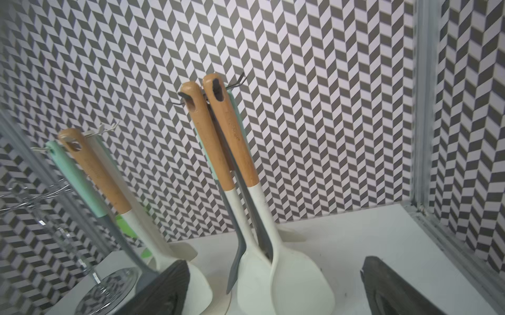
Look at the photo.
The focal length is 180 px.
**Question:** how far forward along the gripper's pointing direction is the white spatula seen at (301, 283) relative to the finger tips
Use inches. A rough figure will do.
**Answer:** 4

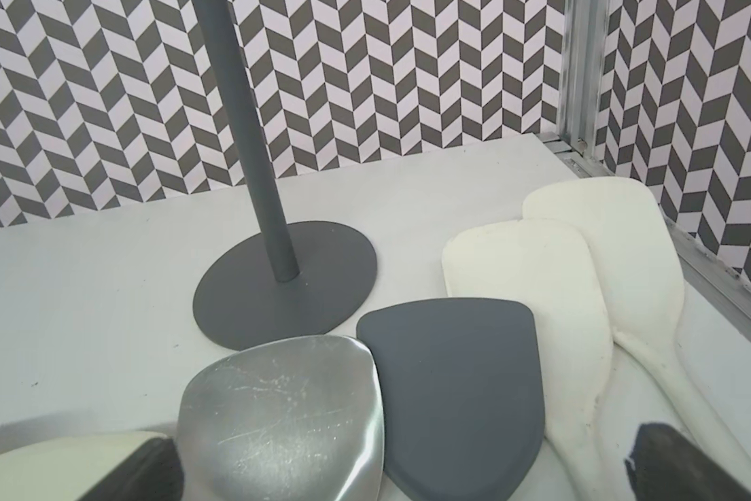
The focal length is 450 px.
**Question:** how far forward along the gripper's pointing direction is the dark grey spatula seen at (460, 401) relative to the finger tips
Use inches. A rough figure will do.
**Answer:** 3

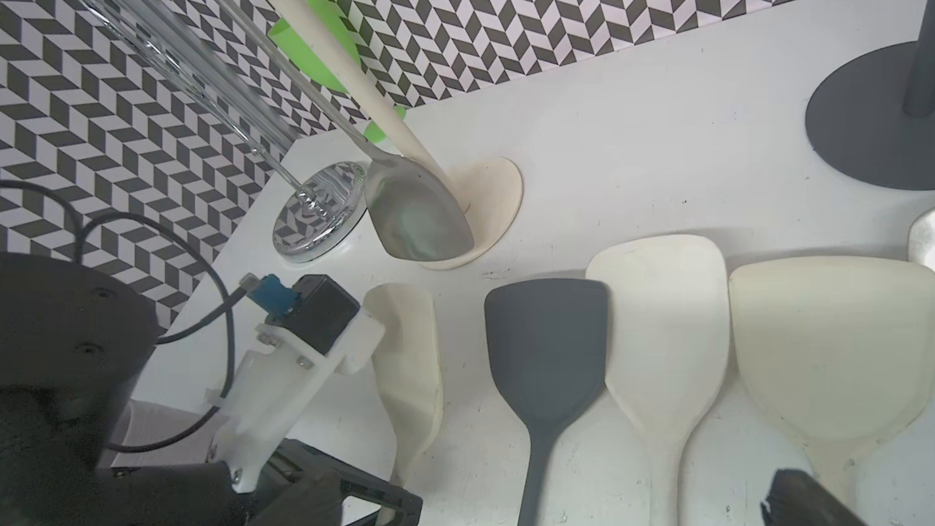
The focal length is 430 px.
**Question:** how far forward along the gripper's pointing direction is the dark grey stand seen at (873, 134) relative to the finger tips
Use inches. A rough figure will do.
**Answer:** 10

